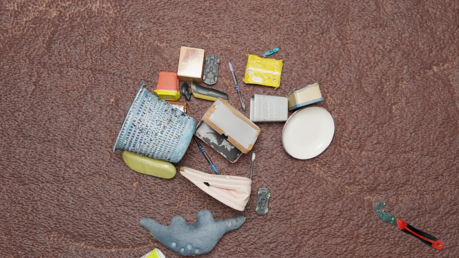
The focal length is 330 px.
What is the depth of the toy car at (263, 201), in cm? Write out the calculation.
Opposite edges: (264, 187), (260, 214)
True size parallel to the image plane ≈ 9.2 cm
Size in the image = √((264 − 260)² + (214 − 187)²) = 27 px
Depth = focal length × true size / size in the image = 330 × 9.2 / 27 = 112.4 cm
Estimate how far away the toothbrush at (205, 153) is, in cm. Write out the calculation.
Opposite edges: (193, 135), (218, 174)
True size parallel to the image plane ≈ 15.7 cm
Size in the image = √((218 − 193)² + (174 − 135)²) = 46 px
Depth = focal length × true size / size in the image = 330 × 15.7 / 46 = 112.6 cm
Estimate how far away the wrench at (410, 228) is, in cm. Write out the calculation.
Opposite edges: (374, 204), (440, 249)
True size parallel to the image plane ≈ 27.5 cm
Size in the image = √((440 − 374)² + (249 − 204)²) = 80 px
Depth = focal length × true size / size in the image = 330 × 27.5 / 80 = 113.4 cm
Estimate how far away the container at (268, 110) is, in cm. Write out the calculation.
Opposite edges: (250, 108), (287, 108)
True size parallel to the image plane ≈ 12.6 cm
Size in the image = 287 − 250 = 37 px
Depth = focal length × true size / size in the image = 330 × 12.6 / 37 = 112.4 cm
